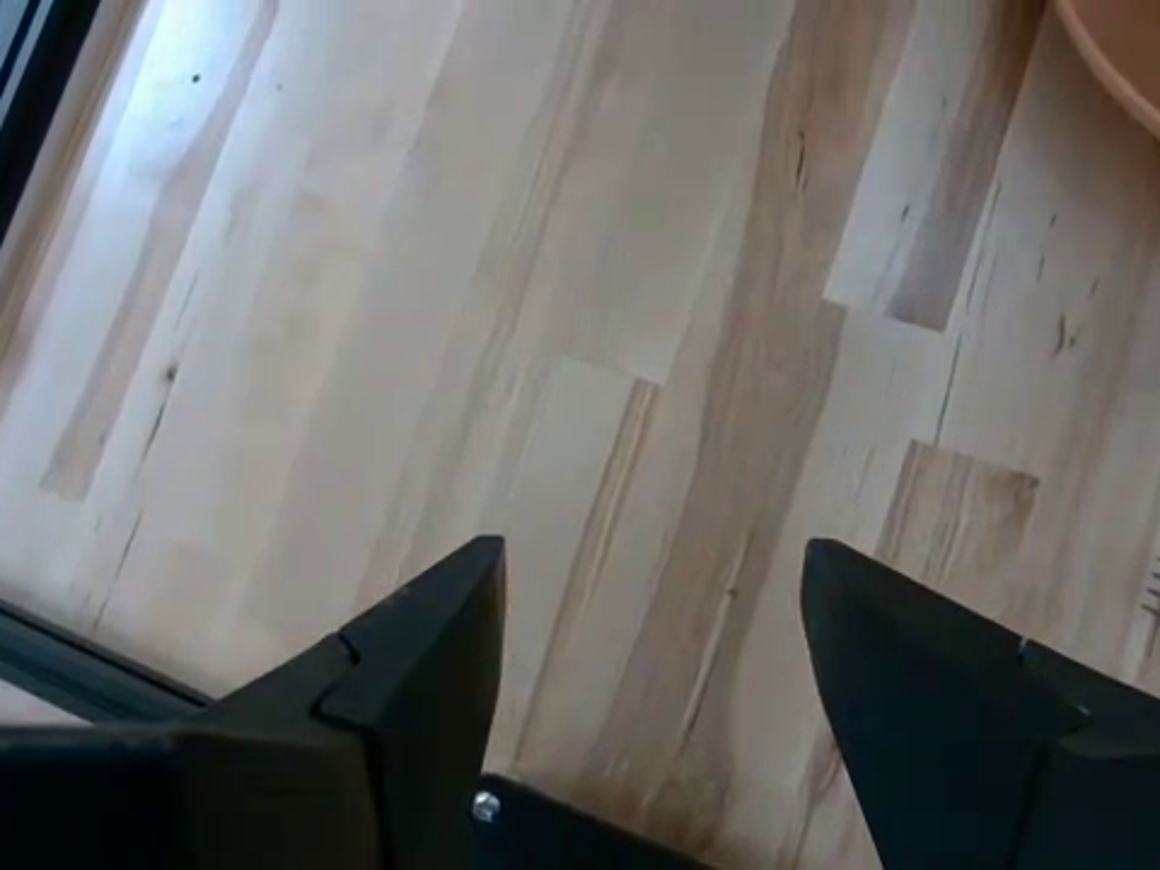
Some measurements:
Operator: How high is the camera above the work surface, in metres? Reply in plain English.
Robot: It's 0.292 meters up.
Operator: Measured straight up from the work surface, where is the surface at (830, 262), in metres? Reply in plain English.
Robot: Its height is 0.000 meters.
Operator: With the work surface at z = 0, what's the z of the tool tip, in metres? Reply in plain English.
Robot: The tips are 0.181 meters up.
